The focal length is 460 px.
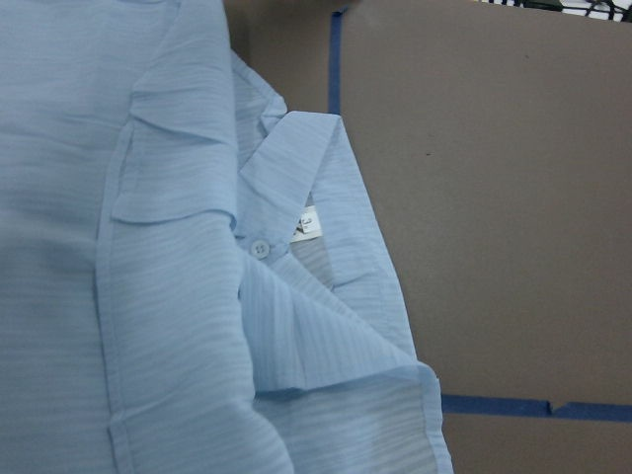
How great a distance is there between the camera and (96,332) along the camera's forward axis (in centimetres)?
25.0

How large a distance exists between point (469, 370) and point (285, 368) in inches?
4.31

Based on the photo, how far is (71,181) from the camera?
0.302 m

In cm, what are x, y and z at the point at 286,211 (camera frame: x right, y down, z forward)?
(-2.1, -1.6, 31.0)

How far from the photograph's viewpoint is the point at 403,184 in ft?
1.106

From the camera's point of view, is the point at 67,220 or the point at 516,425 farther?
the point at 67,220

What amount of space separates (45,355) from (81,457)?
0.057 meters

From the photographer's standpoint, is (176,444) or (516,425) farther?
(516,425)

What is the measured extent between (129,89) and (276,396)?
0.839ft

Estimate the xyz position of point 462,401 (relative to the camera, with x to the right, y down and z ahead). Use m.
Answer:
(0.083, 0.095, 0.261)

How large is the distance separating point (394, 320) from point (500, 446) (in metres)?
0.088

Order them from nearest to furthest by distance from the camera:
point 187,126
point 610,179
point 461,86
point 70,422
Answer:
1. point 70,422
2. point 187,126
3. point 610,179
4. point 461,86

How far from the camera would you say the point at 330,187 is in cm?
32.5

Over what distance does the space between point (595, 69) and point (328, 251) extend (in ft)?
1.113

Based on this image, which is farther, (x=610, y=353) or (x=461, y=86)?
(x=461, y=86)

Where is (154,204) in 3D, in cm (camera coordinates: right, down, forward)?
(-10.7, -2.0, 30.0)

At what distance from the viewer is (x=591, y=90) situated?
41.9 cm

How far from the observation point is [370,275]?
0.291 metres

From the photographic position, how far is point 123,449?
22.1cm

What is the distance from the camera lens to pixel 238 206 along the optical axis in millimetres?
307

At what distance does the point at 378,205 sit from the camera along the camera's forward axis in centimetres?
32.4

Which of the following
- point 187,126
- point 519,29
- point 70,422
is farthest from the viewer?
point 519,29

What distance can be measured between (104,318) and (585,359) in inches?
11.28
